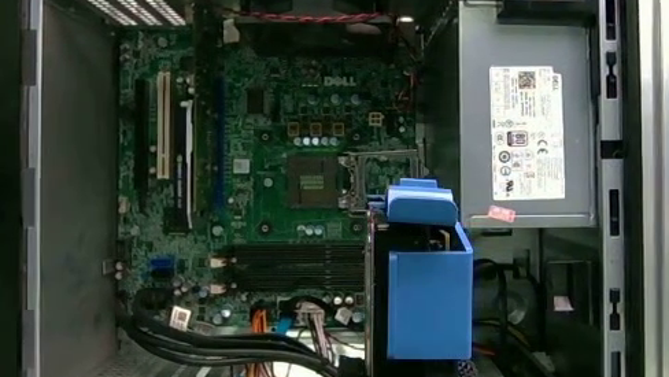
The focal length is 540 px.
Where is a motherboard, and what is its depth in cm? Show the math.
Position in the image: (258, 155)
Endpoints: (119, 179), (389, 183)
Size in the image = √((389 − 119)² + (183 − 179)²) = 270 px
True size ≈ 22.0 cm
Depth = focal length × true size / size in the image = 540 × 22.0 / 270 = 44.0 cm
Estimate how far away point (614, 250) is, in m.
0.30
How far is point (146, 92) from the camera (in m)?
0.43
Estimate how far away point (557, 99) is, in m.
0.32
